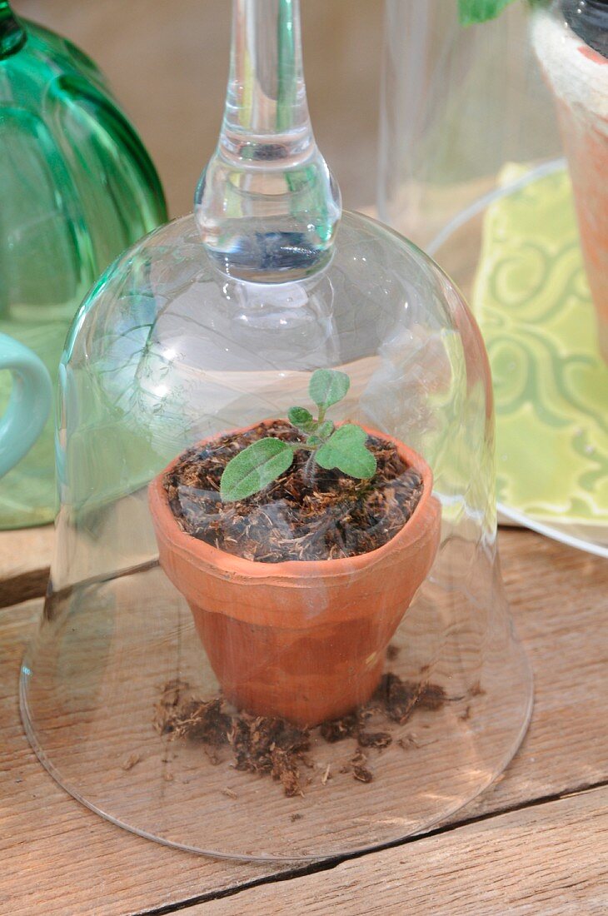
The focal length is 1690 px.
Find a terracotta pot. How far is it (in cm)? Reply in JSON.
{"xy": [300, 611], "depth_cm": 41.5}
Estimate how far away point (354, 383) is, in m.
0.428
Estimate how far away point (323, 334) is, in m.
0.424
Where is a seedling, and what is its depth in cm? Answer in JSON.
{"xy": [313, 442], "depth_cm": 42.1}
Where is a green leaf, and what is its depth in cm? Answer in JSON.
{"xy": [255, 468], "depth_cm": 41.3}
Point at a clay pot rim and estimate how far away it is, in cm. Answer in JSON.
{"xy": [286, 566], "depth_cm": 41.0}
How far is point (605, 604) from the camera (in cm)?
50.0
